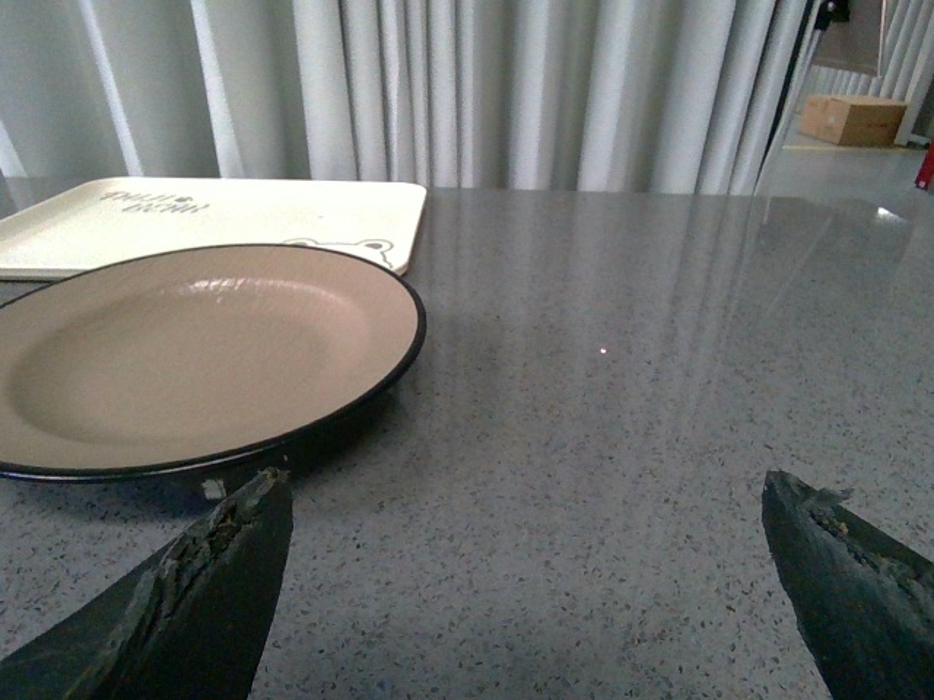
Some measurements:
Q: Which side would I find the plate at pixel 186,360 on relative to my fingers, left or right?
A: left
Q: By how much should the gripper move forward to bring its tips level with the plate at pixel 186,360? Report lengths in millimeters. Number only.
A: 196
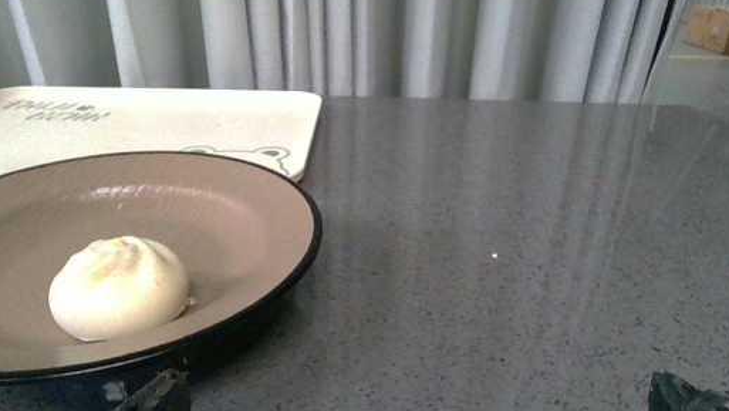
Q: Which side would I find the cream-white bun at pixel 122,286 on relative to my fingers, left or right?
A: left
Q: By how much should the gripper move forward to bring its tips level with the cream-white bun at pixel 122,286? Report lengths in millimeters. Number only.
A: 121
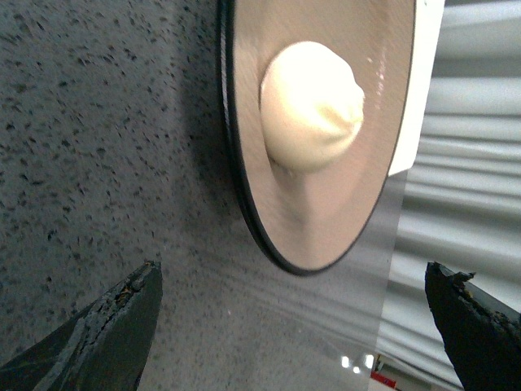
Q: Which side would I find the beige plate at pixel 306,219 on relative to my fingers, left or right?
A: right
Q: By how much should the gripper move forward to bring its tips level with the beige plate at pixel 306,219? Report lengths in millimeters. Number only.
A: 72
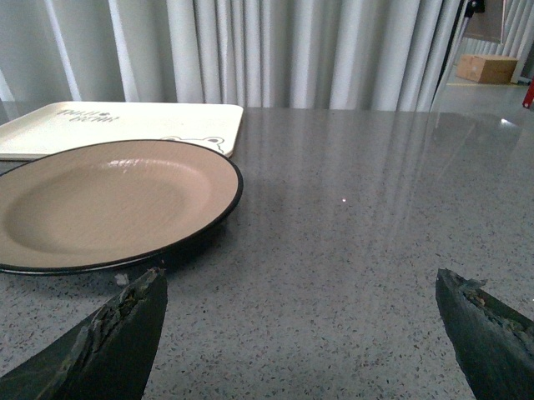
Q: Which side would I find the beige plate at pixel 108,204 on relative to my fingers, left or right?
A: left
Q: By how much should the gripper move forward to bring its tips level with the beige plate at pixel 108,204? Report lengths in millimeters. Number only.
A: 200
